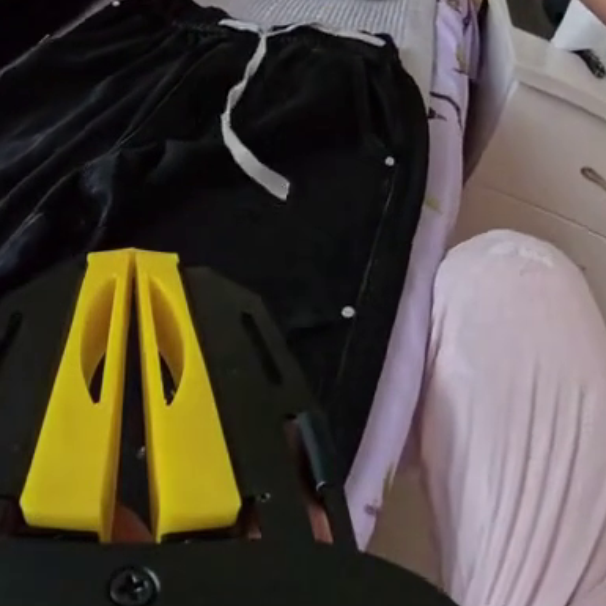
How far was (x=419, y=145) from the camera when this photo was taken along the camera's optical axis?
0.571m

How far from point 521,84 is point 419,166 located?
0.433m

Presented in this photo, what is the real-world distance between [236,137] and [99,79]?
26.8 centimetres

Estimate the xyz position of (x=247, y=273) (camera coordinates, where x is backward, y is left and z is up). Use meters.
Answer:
(-0.436, 0.053, 0.029)

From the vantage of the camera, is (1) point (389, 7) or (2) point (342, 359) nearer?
(2) point (342, 359)

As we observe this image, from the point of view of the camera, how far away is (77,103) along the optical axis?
53.3cm

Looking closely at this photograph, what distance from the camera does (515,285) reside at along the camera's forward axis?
409 mm

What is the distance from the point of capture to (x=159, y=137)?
1.607 ft

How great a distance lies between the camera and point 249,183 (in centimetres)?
49.0

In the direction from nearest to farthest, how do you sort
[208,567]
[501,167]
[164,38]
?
[208,567] → [164,38] → [501,167]

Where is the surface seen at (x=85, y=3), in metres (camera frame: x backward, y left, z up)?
(-0.719, 0.421, 0.637)

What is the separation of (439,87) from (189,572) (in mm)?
790

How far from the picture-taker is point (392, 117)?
58.6cm

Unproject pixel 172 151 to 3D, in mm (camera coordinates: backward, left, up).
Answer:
(-462, 141, 169)

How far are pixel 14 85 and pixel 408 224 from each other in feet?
1.889

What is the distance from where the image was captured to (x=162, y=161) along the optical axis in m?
0.455

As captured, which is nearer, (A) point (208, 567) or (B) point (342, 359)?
(A) point (208, 567)

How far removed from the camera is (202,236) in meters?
0.444

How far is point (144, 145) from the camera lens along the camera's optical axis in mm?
460

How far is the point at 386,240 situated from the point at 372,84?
0.267 metres

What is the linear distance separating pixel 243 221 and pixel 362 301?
0.149 metres

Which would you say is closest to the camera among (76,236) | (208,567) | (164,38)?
(208,567)

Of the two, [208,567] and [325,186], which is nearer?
[208,567]
